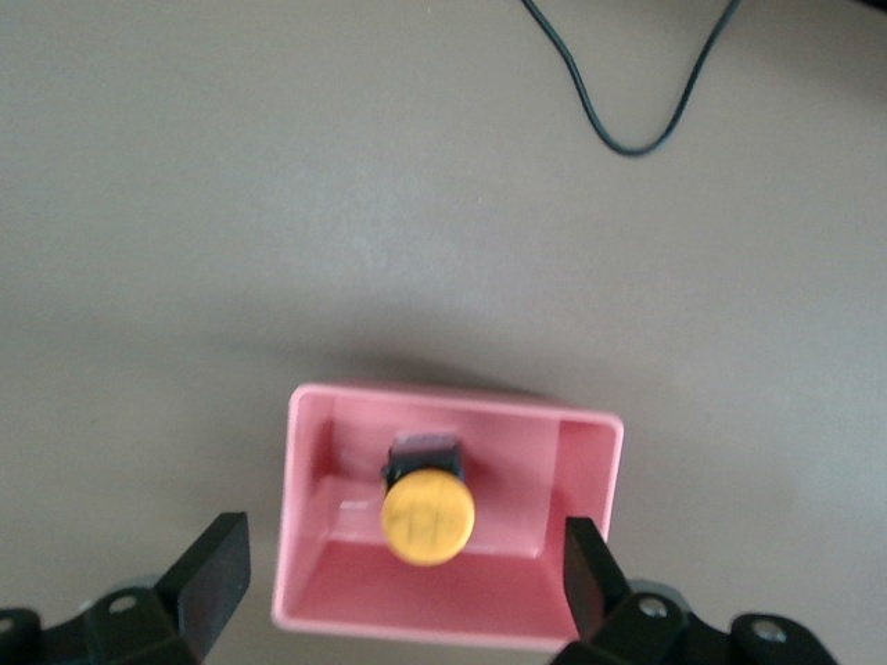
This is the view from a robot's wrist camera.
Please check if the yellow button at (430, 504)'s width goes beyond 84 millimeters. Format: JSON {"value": false}
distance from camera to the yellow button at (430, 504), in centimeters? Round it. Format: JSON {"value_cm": 22}
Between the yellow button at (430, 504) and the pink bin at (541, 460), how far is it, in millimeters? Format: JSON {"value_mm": 103}
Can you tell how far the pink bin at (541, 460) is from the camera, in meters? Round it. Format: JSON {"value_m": 0.30}
